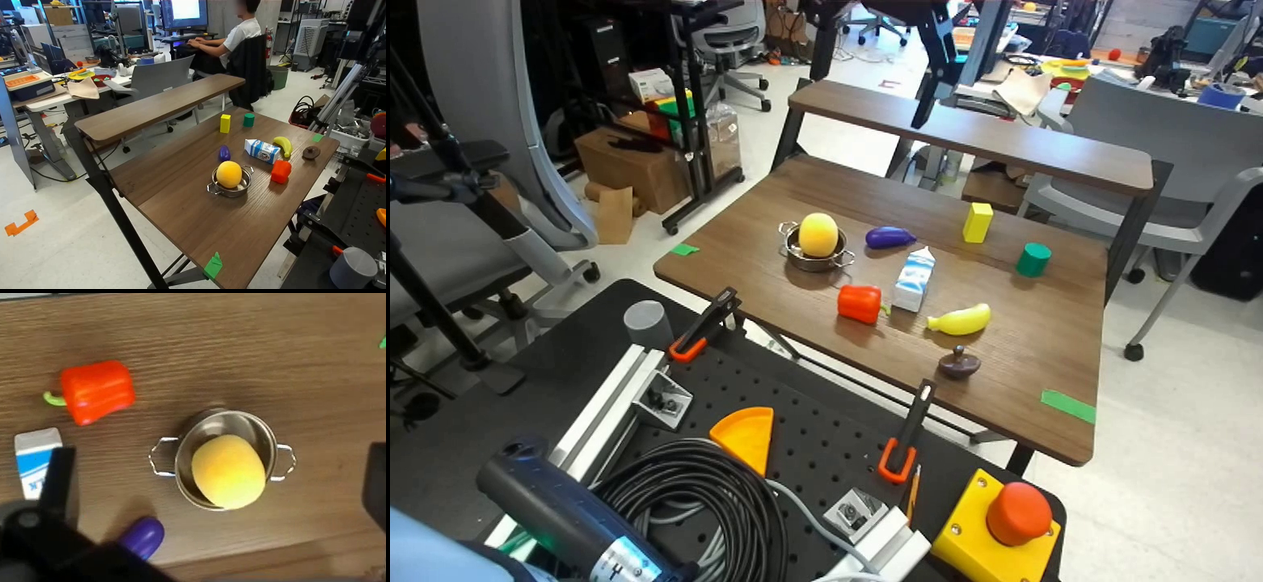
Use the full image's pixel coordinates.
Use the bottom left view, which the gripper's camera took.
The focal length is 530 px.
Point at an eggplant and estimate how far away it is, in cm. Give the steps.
Location: (143, 537)
Edges: (130, 524), (158, 548)
Size in pixels = sqrt((158 - 130)^2 + (548 - 524)^2) = 37 px
Actual size: about 3.7 cm
Distance from the camera = focal length * actual size / size in pixels = 530 * 3.7 / 37 = 53.0 cm
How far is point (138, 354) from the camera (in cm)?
47.2
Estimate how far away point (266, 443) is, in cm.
49.0
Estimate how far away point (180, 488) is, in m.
0.520
